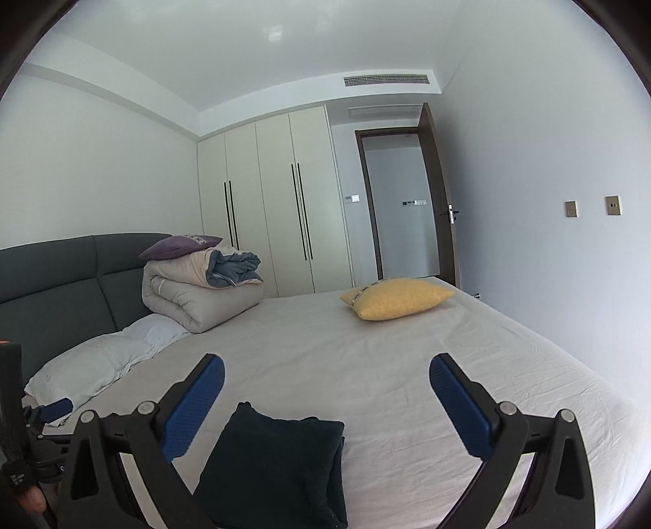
Which one is farther, camera-wise: the open door at (x=403, y=208) or point (x=189, y=276)? Answer: the open door at (x=403, y=208)
Which one is farther, camera-wise: point (x=451, y=143) or point (x=175, y=289)? Answer: point (x=451, y=143)
Which one is farther, camera-wise: point (x=458, y=203) or point (x=170, y=267)? Answer: point (x=458, y=203)
Which one is farther, camera-wise: point (x=237, y=288) or point (x=172, y=272)? Answer: point (x=237, y=288)
